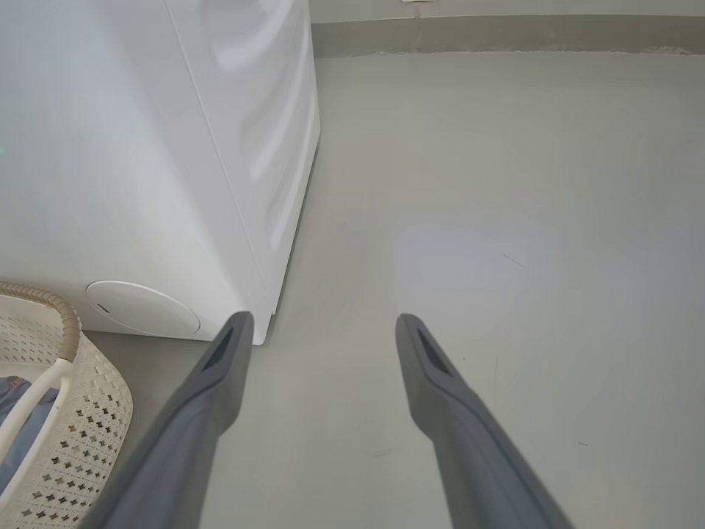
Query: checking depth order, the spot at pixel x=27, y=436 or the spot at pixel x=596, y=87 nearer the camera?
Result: the spot at pixel x=27, y=436
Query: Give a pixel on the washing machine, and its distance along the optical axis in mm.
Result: x=63, y=146, 179 millimeters
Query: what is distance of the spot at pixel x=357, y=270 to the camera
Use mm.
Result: I'd say 438 millimeters.
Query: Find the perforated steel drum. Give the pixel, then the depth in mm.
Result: I'd need a view that shows the perforated steel drum, and this one doesn't.
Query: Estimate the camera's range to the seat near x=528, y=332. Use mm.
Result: No seat in view, so I can't say.
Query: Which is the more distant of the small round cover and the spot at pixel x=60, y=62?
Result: My answer is the small round cover.
